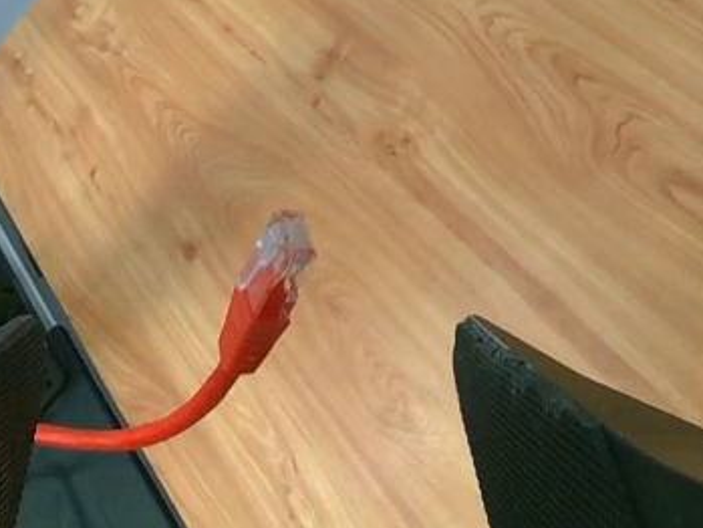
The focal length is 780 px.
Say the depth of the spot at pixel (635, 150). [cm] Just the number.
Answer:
45.2
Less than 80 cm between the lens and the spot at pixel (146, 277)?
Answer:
yes
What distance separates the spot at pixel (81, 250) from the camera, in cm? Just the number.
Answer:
61.6
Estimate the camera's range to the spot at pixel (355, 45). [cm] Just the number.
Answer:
55.0
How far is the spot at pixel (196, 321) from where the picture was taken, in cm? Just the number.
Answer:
55.1
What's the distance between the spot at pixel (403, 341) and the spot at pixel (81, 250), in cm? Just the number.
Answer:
29.0
